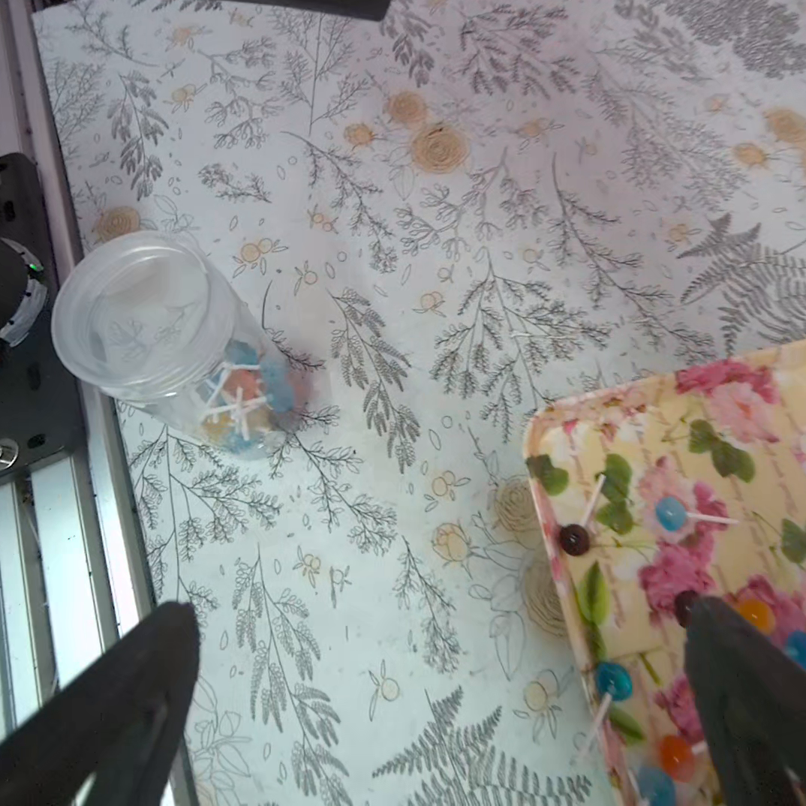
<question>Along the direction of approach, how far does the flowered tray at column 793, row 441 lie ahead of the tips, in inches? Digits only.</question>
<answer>6.2</answer>
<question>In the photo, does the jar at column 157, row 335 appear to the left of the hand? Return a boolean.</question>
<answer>true</answer>
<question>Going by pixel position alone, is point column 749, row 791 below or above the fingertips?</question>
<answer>below</answer>
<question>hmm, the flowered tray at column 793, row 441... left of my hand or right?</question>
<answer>right</answer>
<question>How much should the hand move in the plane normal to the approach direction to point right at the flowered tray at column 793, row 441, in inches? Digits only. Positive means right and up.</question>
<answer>7.4, -2.9</answer>
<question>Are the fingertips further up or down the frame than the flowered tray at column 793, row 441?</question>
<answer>down</answer>
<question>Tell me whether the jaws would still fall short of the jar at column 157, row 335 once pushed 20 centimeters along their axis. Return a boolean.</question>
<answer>false</answer>
